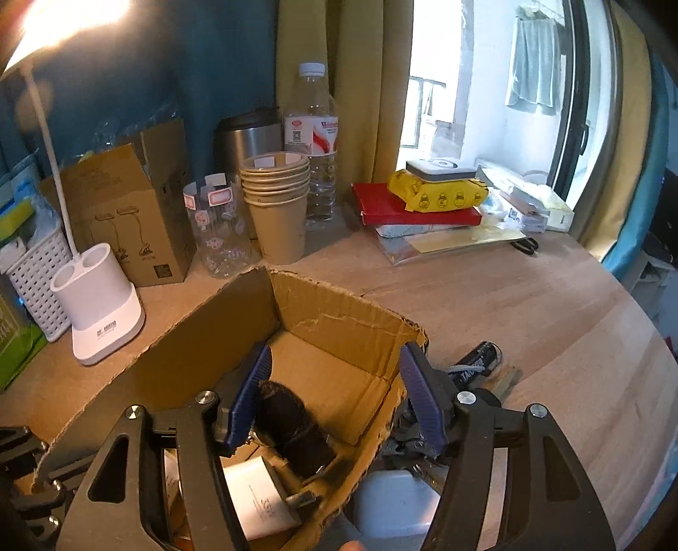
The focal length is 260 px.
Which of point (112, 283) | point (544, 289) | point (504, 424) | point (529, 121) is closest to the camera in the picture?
point (504, 424)

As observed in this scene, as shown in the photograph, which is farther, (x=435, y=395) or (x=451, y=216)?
(x=451, y=216)

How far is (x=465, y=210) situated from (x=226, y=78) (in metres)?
0.37

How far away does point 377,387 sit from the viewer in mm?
175

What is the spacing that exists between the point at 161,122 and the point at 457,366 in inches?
15.76

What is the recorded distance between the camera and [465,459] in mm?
49

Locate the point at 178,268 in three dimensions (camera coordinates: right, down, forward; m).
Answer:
(-0.178, -0.010, 0.260)

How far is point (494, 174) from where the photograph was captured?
0.39 metres

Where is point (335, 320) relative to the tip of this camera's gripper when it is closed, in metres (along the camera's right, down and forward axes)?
(-0.001, -0.008, 0.047)

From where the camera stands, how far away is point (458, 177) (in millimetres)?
304

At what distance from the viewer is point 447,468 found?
0.13 m

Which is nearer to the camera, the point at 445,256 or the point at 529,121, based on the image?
the point at 445,256

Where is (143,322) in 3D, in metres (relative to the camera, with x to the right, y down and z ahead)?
(-0.198, 0.046, 0.215)

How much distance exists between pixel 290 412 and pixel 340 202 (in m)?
0.34

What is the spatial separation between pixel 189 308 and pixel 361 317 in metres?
0.19

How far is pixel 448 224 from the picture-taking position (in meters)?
0.34

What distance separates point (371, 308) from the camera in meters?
0.15

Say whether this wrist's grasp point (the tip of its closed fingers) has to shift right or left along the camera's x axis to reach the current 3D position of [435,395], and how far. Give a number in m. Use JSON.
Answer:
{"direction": "right", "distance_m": 0.032}

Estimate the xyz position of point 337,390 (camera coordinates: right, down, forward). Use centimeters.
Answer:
(0.2, 8.0, 17.5)

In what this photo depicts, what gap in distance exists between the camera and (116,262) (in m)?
0.21

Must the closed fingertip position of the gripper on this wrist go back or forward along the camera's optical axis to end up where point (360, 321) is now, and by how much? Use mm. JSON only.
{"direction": "forward", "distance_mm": 34}

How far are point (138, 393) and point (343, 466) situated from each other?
0.14 m

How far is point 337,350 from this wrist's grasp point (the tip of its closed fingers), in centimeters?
6.6

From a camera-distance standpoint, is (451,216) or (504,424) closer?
(504,424)

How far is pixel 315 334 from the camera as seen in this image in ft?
0.64

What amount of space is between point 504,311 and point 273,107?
1.141ft

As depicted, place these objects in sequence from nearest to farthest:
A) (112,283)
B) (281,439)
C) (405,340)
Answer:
1. (281,439)
2. (405,340)
3. (112,283)
